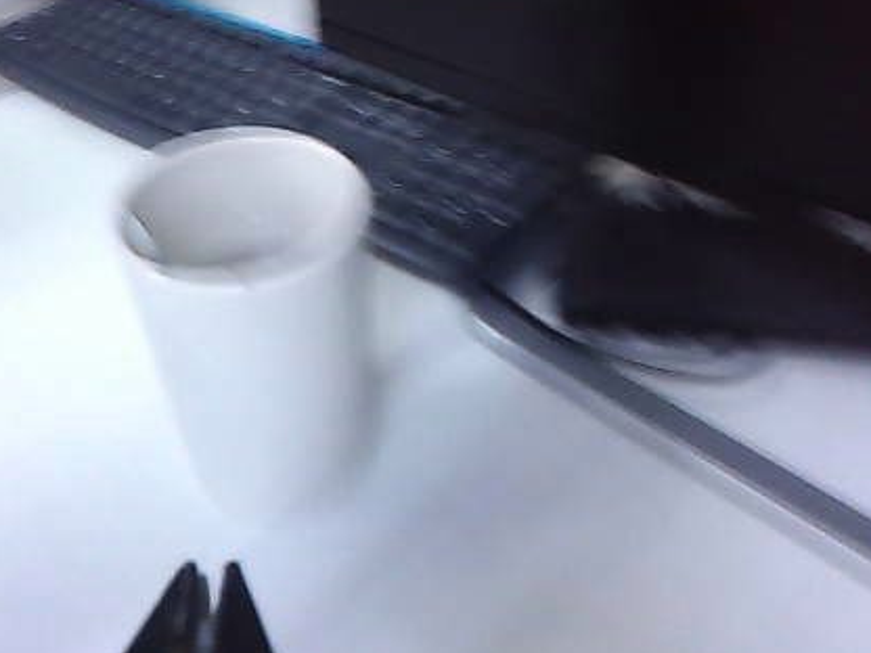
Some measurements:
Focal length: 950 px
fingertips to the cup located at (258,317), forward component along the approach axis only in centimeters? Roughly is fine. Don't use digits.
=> sixteen centimetres
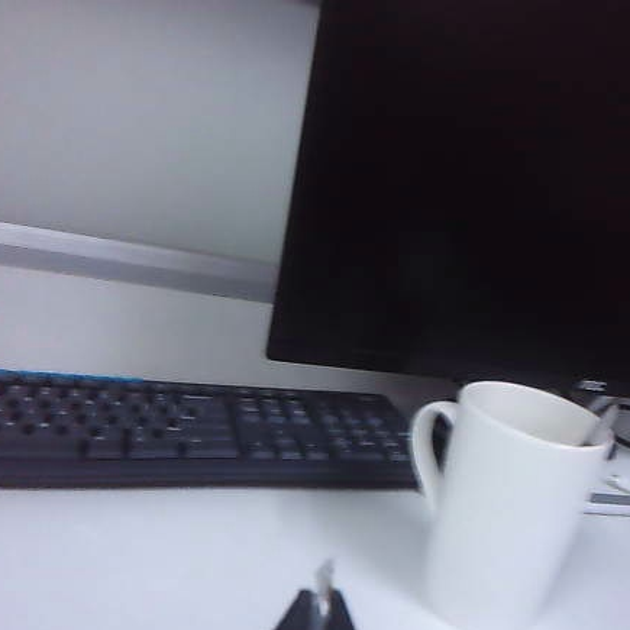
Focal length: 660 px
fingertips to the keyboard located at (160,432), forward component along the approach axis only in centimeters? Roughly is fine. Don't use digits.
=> twenty-nine centimetres
